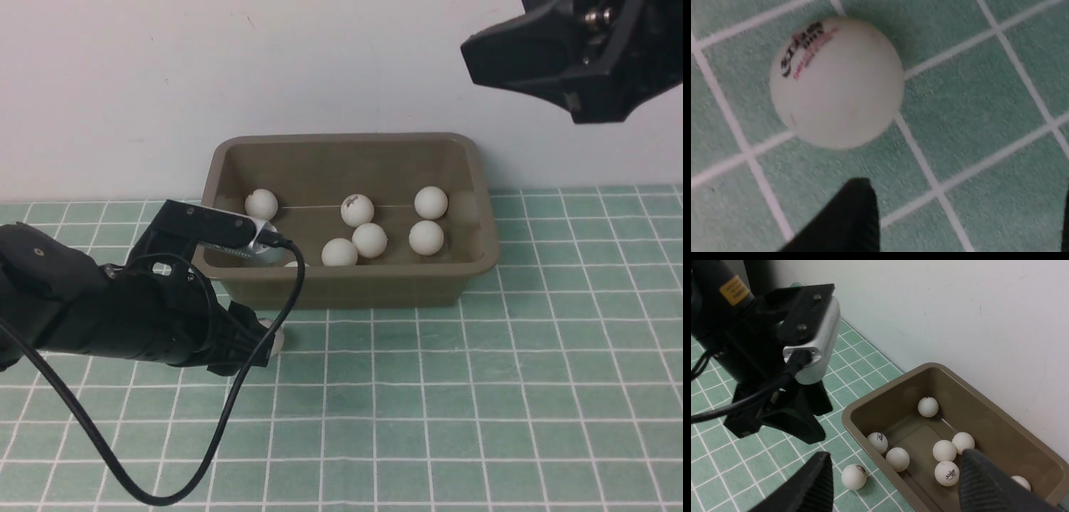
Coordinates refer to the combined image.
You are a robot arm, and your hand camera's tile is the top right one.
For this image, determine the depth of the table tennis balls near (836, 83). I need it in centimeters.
17.8 cm
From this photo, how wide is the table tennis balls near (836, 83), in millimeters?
40 mm
